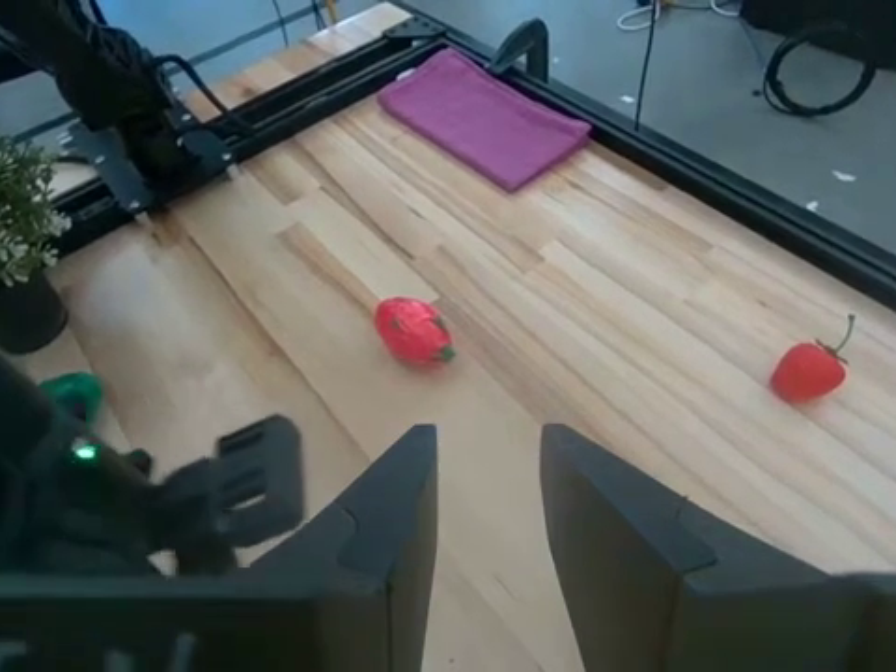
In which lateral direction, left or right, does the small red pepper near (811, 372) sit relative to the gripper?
right

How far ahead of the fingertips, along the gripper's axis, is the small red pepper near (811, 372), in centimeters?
29.1

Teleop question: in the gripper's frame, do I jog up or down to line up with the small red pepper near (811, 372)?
down

